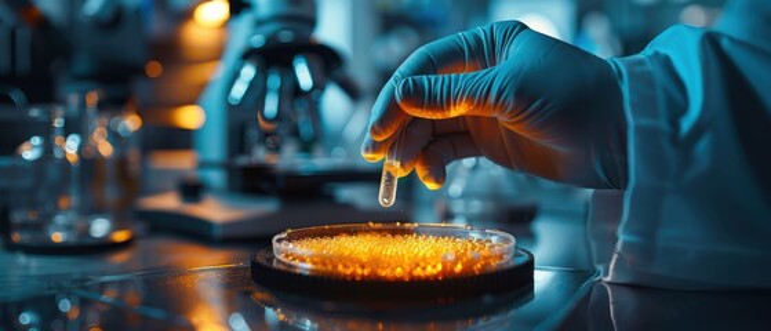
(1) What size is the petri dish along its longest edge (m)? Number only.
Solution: 0.102
